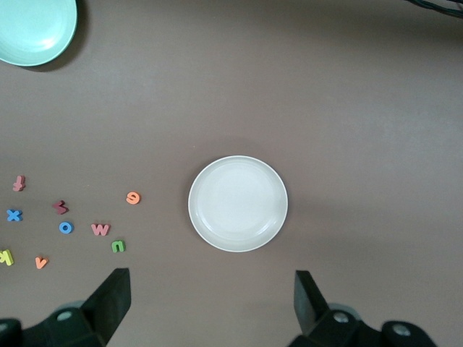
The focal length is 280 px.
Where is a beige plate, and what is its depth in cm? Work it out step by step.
Location: (238, 204)
Endpoints: (188, 203), (288, 203)
Span in pixels = 288 − 188 = 100 px
Actual span ≈ 20.0 cm
Depth = focal length × actual span ÷ span in pixels = 280 × 20.0 ÷ 100 = 56.0 cm
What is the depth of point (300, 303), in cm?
13.4
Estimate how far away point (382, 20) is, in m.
0.531
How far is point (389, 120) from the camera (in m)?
0.560
